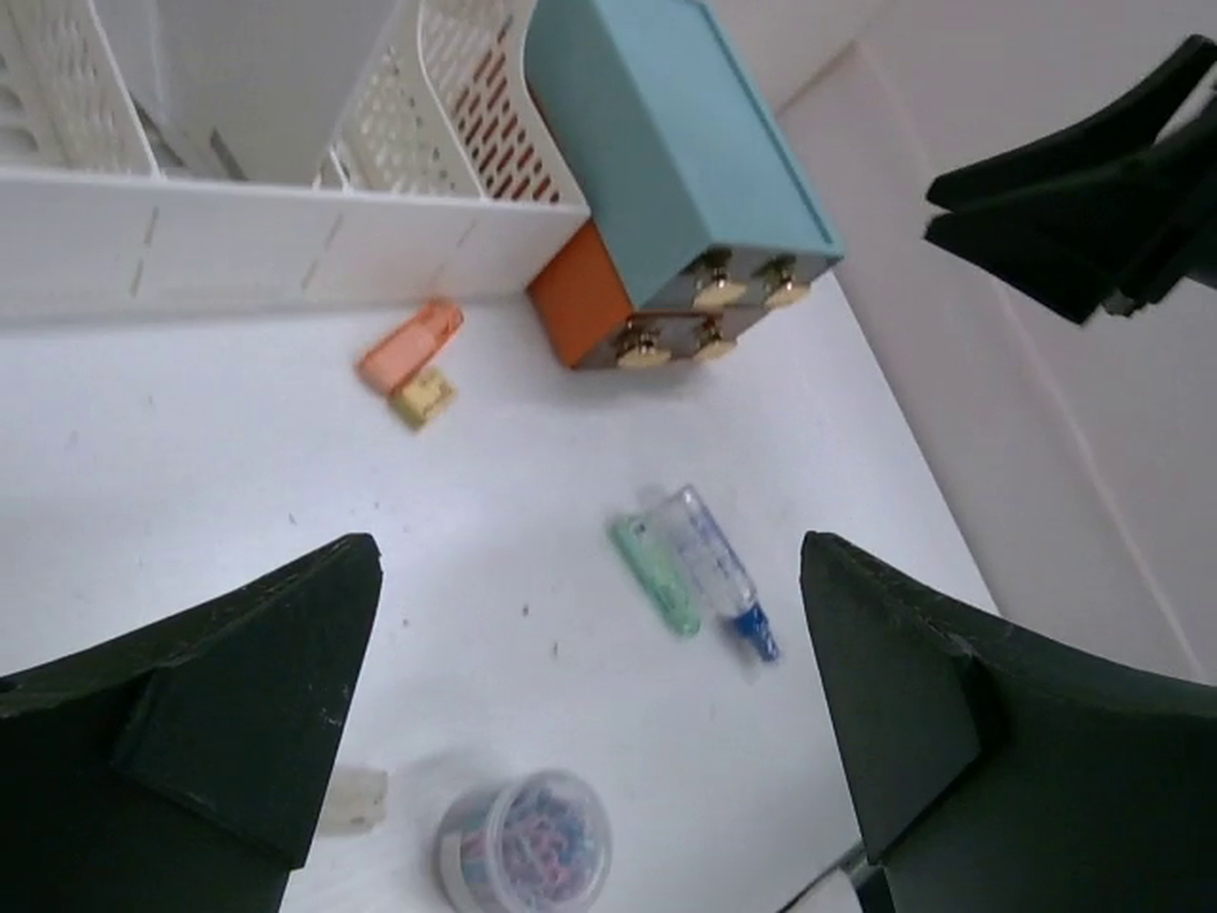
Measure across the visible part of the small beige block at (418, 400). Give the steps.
True span ≈ 3.5 cm
Opposite edges: (401, 416), (446, 377)
Span in pixels = sqrt((446 - 401)^2 + (416 - 377)^2) = 60 px
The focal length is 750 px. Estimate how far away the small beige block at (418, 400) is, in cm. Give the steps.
Depth = focal length * true span / span in pixels = 750 * 3.5 / 60 = 43.8 cm
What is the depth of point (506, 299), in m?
0.507
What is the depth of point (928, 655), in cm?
8.7
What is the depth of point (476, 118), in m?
0.507
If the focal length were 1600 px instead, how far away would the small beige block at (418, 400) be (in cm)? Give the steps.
Depth = focal length * true span / span in pixels = 1600 * 3.5 / 60 = 93.3 cm
